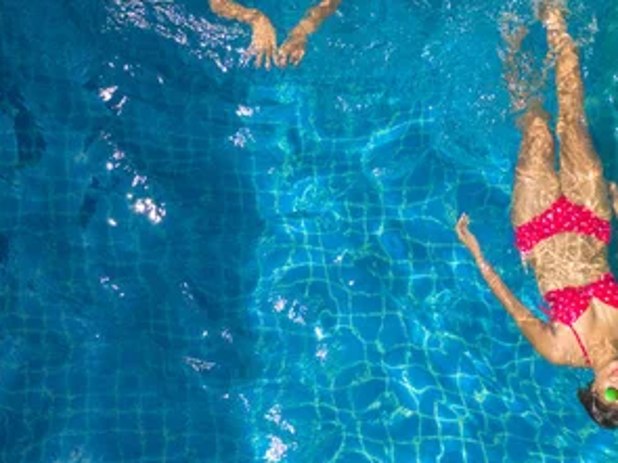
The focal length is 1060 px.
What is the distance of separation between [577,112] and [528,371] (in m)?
1.33

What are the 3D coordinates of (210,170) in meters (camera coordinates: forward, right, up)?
(5.54, -0.51, 0.31)

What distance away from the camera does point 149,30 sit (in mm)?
5551

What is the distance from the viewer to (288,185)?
5568 millimetres

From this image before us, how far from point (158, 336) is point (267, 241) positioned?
2.44ft

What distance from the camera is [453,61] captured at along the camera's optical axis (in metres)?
5.56

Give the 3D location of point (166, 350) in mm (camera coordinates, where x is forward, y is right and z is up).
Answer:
(5351, -722, -605)

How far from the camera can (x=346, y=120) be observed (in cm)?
559

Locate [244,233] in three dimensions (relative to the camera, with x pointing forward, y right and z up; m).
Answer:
(5.51, -0.34, -0.01)

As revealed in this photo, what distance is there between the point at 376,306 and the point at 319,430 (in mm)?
694

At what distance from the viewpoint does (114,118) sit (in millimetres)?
5501

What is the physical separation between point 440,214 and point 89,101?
75.1 inches

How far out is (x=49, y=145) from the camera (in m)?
5.45

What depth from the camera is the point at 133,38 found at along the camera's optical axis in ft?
18.2

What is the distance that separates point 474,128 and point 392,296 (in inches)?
38.0

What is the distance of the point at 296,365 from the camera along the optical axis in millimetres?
5410

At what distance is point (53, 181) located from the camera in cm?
542

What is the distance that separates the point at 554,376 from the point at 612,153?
1.15 meters
